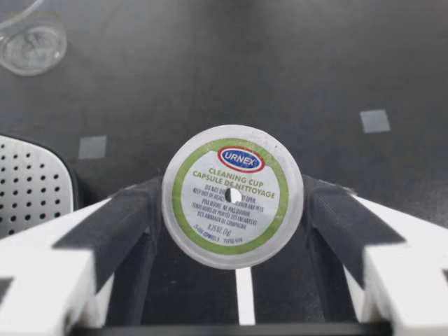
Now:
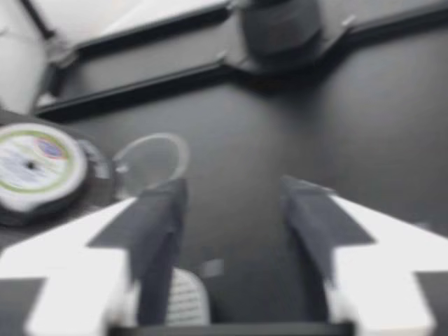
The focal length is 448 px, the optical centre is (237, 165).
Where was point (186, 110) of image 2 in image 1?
out of view
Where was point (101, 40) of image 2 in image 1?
out of view
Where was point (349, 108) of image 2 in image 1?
out of view
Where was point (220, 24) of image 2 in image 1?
out of view
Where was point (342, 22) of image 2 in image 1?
out of view
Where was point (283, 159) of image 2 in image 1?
[209, 12]
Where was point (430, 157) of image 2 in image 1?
[406, 27]
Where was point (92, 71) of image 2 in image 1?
out of view
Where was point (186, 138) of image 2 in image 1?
out of view
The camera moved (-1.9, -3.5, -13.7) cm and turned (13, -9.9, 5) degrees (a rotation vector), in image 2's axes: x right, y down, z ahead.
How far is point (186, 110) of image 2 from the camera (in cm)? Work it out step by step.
In image 1: out of view, so can't triangulate
Estimated depth ~ 63.8 cm
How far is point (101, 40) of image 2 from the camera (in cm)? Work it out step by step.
In image 1: out of view, so can't triangulate
Estimated depth ~ 79.6 cm
